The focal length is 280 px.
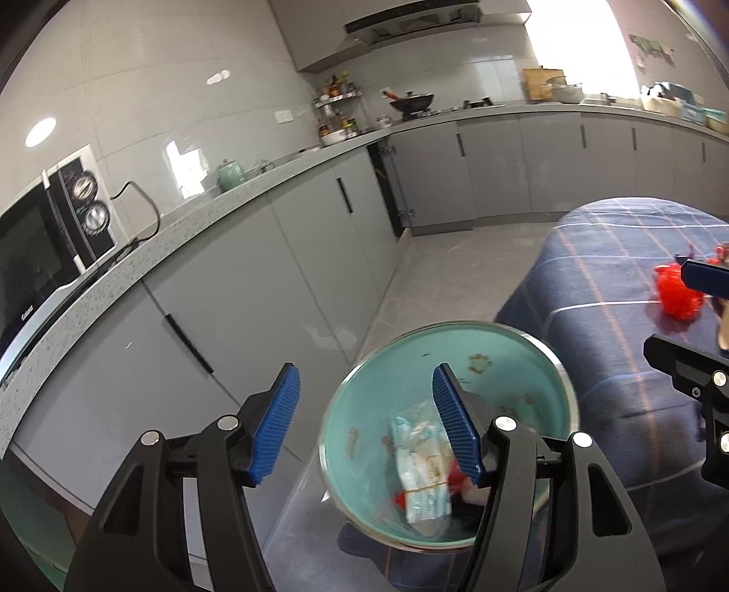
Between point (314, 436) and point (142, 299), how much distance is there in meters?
0.63

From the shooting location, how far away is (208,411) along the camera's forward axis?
18.05 inches

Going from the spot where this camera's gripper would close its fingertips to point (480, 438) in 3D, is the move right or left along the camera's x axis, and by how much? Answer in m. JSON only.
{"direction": "right", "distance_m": 0.034}

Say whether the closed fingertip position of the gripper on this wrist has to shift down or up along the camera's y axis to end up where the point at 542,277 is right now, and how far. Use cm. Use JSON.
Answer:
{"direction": "up", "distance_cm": 6.0}

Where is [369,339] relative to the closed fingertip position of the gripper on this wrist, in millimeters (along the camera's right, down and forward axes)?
(17, 137, 1045)

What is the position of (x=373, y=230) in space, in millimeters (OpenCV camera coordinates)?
(36, -309, 1240)

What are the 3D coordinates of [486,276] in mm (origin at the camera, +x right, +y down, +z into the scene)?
(598, -112, 1299)

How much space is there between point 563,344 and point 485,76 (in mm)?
2217

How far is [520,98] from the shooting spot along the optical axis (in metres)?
1.46

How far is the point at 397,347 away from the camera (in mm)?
294

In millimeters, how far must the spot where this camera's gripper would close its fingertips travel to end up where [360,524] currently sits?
119

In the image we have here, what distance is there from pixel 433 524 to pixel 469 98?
7.658 ft

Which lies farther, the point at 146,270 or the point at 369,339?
the point at 369,339

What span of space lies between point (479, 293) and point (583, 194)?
108.4 centimetres

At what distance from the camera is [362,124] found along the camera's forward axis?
1.99 m

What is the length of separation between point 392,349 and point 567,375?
0.581 ft

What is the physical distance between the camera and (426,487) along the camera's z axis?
24.7 centimetres

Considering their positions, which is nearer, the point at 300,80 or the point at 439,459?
the point at 439,459

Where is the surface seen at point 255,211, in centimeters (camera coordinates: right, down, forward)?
(-26.0, -20.6, 60.8)

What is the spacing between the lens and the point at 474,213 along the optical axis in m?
1.67

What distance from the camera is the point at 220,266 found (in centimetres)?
51.9

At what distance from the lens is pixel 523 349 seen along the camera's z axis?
234 millimetres

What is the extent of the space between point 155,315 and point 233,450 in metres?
0.45

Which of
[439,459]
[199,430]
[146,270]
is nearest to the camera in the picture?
[439,459]

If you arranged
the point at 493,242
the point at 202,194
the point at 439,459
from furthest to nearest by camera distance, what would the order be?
the point at 493,242
the point at 202,194
the point at 439,459

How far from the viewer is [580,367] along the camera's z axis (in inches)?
6.85

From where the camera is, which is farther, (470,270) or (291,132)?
(291,132)
